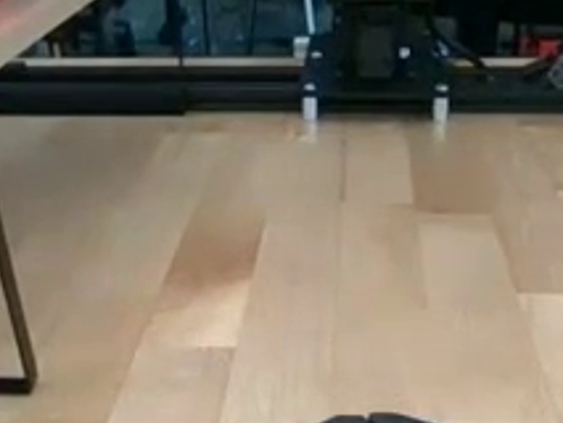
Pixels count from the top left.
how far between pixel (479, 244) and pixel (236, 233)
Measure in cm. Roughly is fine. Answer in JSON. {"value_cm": 15}
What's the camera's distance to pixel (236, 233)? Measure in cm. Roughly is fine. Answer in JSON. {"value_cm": 52}
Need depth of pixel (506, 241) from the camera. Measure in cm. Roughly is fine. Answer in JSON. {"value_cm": 51}
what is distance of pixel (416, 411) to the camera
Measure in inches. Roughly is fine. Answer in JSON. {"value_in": 14}
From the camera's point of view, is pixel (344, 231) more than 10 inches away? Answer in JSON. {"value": true}
